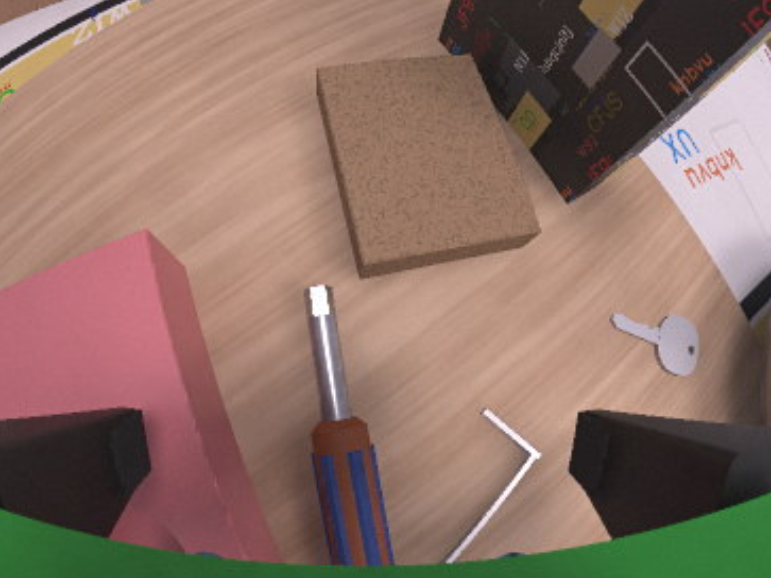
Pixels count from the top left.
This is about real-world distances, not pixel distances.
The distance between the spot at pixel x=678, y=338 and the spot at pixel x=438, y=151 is 132 millimetres.
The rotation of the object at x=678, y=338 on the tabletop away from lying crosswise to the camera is 18 deg.
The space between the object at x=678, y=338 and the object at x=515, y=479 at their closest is 60 millimetres.
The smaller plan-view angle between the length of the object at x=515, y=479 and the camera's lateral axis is 50 deg.
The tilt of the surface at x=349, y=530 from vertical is 82 deg.
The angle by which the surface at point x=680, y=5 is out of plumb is 0 deg.
